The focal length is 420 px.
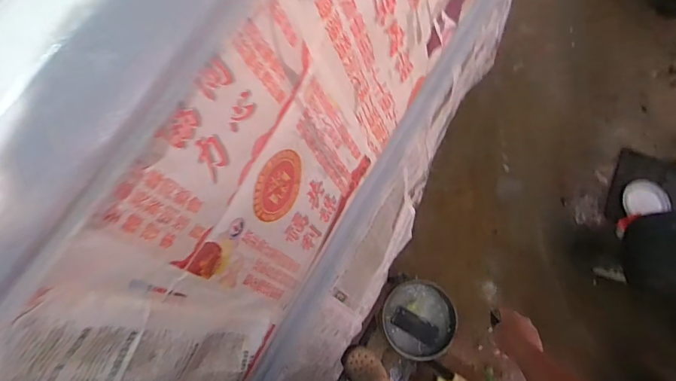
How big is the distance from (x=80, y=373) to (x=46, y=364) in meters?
0.036

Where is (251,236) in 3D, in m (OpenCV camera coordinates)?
(-0.108, 0.058, 0.531)

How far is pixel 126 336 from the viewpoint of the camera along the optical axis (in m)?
0.415

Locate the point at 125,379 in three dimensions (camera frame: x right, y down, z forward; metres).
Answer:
(-0.212, 0.188, 0.423)

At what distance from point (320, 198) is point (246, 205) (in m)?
0.169

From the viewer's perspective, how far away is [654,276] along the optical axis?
175.9cm

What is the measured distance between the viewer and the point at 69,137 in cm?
32.2

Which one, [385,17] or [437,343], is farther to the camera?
[437,343]

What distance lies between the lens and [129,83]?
342mm

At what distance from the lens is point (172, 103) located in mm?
376

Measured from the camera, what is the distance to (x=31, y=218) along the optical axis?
0.319 m

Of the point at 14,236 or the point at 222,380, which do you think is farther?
the point at 222,380

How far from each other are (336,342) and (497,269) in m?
1.666

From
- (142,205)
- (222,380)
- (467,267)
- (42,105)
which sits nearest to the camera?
(42,105)

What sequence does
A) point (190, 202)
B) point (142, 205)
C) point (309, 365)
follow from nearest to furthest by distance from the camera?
point (142, 205) < point (190, 202) < point (309, 365)

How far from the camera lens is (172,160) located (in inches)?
15.62

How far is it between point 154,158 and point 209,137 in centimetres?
6.3

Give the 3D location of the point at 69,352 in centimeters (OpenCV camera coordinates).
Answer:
(-23.8, 14.4, 37.6)

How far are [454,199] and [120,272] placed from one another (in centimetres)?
217.2

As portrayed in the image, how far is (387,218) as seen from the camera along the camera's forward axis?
931 millimetres

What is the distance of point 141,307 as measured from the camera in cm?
42.4

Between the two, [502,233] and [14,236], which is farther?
[502,233]

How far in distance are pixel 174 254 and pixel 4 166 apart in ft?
0.567
